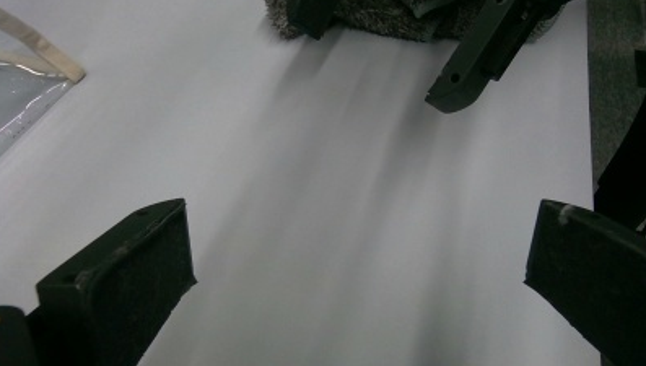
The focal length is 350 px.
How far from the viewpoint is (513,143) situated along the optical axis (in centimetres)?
17.9

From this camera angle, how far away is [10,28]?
7.49 inches

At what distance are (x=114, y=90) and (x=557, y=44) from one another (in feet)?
0.90

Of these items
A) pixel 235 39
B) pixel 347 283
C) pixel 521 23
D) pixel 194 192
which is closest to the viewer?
pixel 521 23

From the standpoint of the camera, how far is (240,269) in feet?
0.51

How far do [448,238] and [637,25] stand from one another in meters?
1.50

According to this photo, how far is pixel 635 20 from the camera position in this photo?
116.1 centimetres

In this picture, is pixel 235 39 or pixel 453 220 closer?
pixel 453 220

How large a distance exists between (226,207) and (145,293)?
0.10 meters

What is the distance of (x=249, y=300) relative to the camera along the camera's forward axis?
0.15 meters

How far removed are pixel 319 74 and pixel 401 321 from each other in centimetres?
14.7

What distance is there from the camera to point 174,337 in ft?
0.47

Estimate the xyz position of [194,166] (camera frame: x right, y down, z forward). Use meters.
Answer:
(-0.067, -0.009, 0.186)

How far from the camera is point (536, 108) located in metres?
0.19

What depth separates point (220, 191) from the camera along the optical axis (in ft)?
0.58

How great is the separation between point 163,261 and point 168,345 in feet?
0.28

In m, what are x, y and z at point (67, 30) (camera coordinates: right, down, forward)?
(-0.184, -0.110, 0.256)

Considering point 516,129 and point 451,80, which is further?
point 516,129

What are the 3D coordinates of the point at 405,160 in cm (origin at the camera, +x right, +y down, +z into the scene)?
(4.2, -1.2, 17.8)

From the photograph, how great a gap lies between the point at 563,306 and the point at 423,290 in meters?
0.07

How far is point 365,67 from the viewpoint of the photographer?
0.706ft

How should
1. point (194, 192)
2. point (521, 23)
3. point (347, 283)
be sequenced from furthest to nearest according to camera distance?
1. point (194, 192)
2. point (347, 283)
3. point (521, 23)

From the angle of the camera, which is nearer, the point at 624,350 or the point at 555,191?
the point at 624,350
